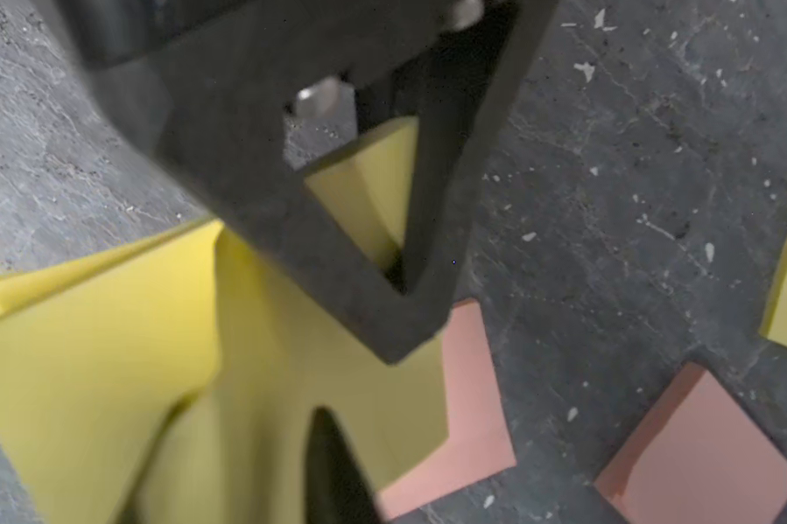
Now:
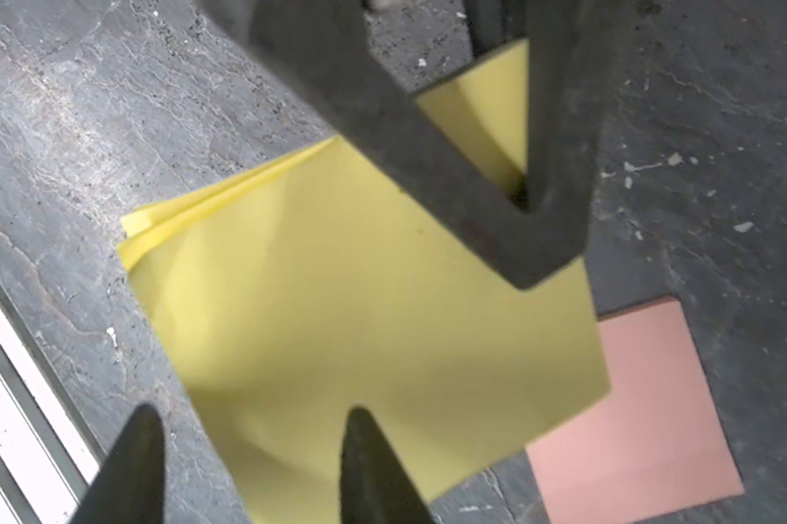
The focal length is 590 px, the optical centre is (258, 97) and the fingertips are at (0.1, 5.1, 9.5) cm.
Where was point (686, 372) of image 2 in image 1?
[480, 364]
